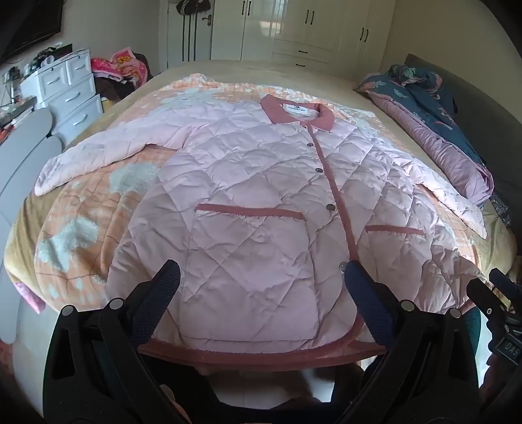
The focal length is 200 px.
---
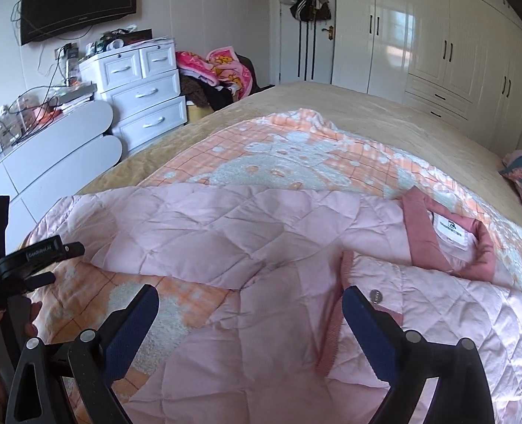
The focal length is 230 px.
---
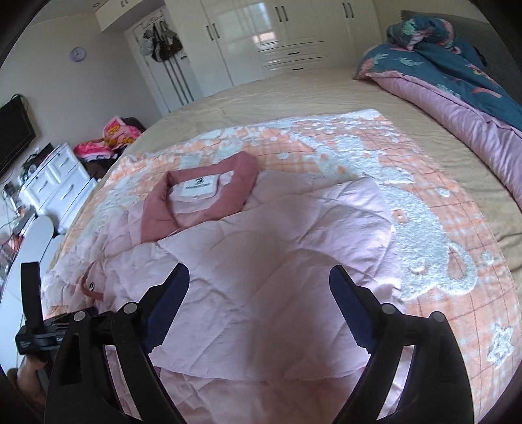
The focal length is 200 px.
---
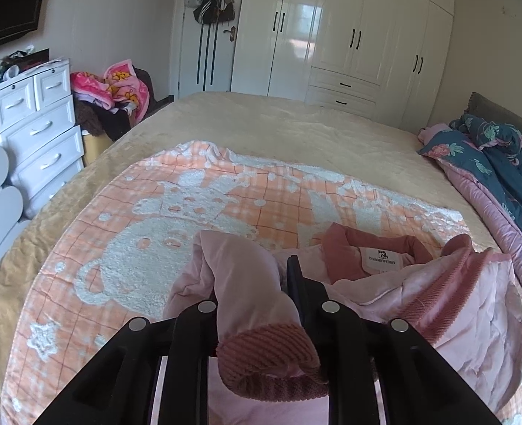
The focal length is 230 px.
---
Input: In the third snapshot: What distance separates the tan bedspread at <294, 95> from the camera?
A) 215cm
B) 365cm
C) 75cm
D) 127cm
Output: C
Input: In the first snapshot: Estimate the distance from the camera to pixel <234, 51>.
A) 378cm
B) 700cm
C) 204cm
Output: C
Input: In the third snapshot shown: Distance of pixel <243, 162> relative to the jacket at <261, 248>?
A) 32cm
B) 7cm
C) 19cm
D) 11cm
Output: C
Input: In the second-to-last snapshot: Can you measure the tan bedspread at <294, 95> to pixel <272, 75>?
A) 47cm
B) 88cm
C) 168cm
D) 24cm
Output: C
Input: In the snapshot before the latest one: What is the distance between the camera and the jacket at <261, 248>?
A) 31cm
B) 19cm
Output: B
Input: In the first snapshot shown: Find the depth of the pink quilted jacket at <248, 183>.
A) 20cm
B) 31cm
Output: B
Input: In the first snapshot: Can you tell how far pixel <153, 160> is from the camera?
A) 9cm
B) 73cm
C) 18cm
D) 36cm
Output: D
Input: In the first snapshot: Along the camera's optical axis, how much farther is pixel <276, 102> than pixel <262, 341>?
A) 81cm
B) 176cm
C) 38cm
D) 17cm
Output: C
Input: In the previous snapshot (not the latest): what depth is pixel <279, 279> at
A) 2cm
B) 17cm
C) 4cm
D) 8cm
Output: B
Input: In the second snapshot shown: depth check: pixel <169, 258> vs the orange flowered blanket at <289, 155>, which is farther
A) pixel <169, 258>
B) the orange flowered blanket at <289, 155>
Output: B
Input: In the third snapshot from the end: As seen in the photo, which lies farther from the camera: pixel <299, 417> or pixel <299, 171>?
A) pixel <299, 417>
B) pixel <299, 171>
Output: B
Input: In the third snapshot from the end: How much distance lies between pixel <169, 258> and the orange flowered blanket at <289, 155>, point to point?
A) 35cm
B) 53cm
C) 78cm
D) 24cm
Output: A
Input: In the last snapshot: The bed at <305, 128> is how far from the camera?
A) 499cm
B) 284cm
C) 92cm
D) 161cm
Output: C
